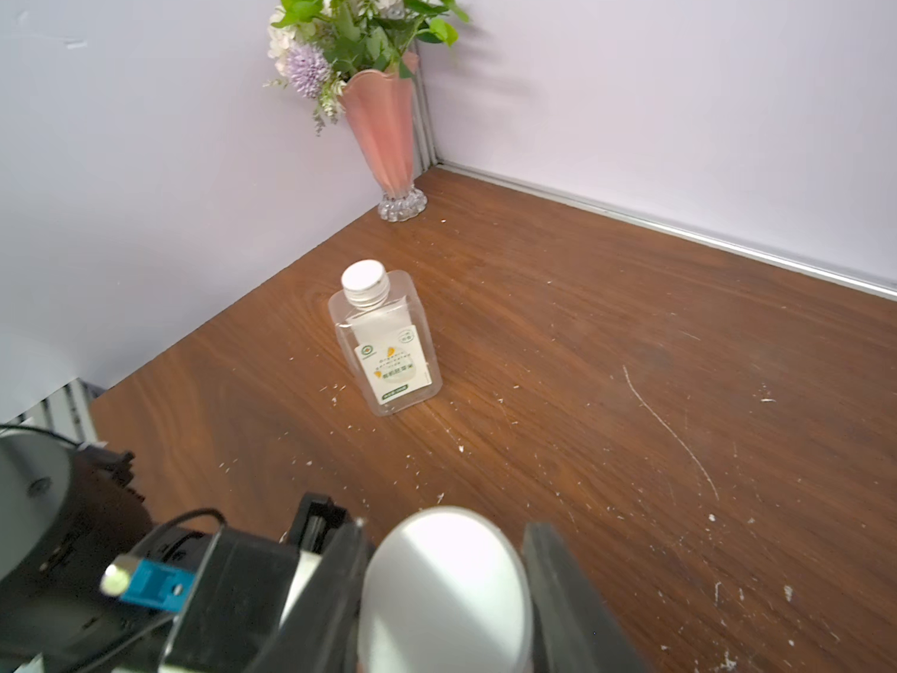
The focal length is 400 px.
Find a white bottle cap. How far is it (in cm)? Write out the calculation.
Position in the image: (363, 280)
Edge pixels: (359, 261), (372, 306)
Size in the image = sqrt((372 - 359)**2 + (306 - 261)**2) = 47 px
Real size ~ 4.0 cm
Distance from the camera = focal length * real size / size in the image = 400 * 4.0 / 47 = 34.0 cm
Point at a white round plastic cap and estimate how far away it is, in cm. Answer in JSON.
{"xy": [446, 597], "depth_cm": 7.8}
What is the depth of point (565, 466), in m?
0.37
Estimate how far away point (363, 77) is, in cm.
55.6
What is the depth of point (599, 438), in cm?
37.9
